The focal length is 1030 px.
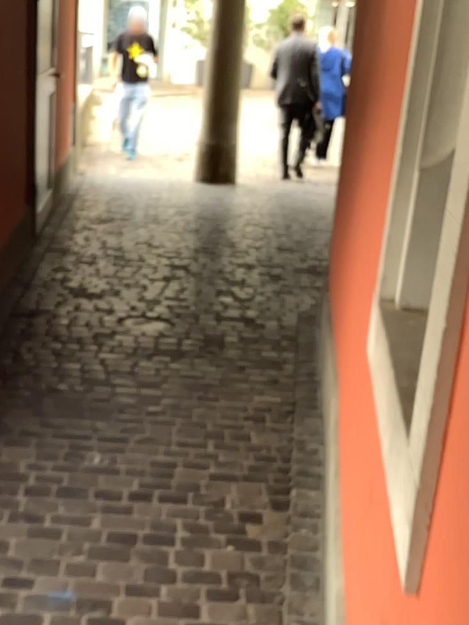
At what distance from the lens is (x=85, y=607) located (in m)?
2.44

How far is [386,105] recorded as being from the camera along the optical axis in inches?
113

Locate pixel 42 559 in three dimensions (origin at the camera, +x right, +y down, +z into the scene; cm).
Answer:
(-51, 65, 266)

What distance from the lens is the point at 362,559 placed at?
6.08 feet

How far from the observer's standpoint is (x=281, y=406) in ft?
13.1

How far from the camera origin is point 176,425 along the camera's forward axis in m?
3.68

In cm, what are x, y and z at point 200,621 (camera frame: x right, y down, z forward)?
(-8, 75, 243)

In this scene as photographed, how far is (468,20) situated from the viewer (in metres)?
1.51

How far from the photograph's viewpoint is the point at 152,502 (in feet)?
10.0

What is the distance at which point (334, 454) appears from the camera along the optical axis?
2.36 m

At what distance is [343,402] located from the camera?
7.93 feet
